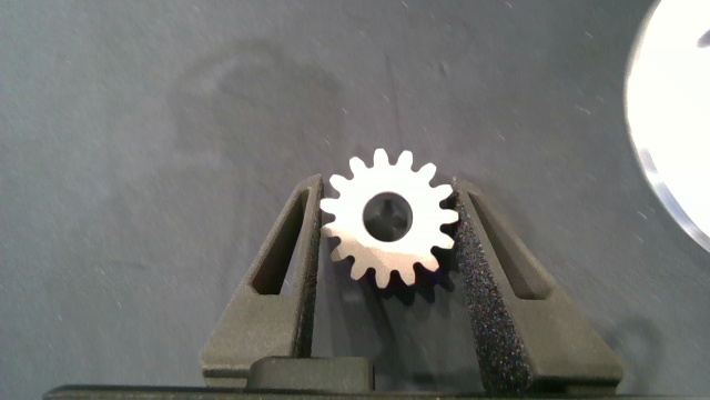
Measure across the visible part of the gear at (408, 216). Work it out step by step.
Real span ≈ 3.7 cm
Edge pixels: (335, 220), (458, 214)
Span in pixels = √((458 - 335)² + (220 - 214)²) = 123 px
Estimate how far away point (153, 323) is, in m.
0.136
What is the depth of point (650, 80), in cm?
12.9
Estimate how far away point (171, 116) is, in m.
0.144
